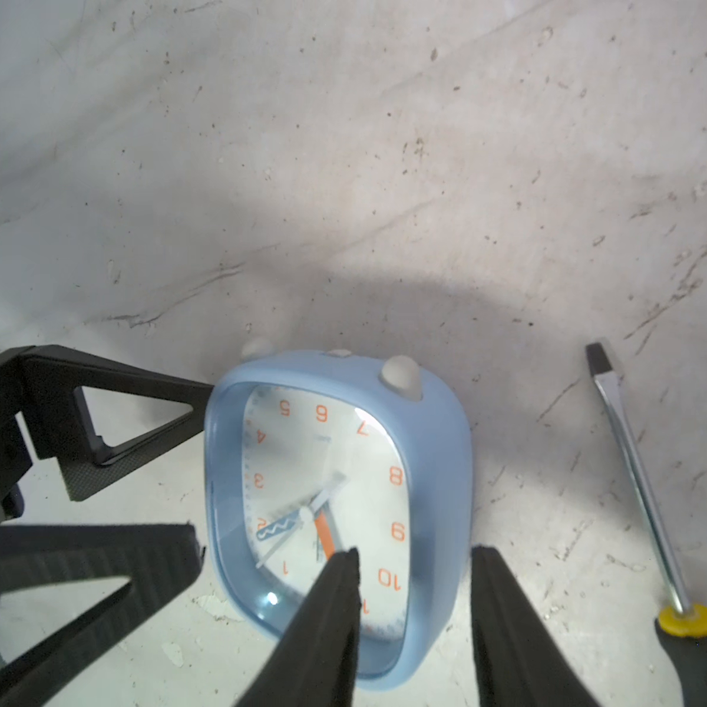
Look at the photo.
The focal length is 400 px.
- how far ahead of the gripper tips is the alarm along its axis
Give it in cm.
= 4.1
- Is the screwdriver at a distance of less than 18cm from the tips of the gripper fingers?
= yes
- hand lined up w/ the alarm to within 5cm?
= yes
